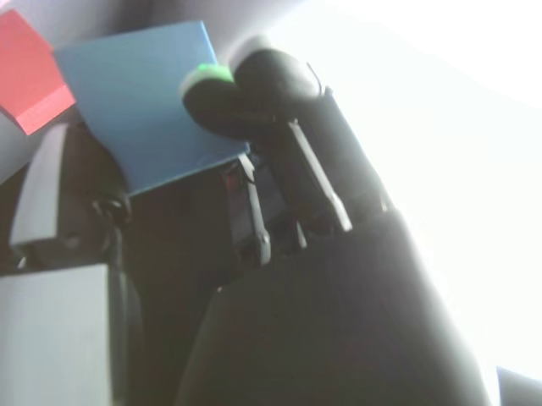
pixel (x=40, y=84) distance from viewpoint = 23.7 cm
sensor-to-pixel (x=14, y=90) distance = 22.5 cm
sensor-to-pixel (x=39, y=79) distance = 23.6 cm
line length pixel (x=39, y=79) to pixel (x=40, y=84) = 0.4 cm
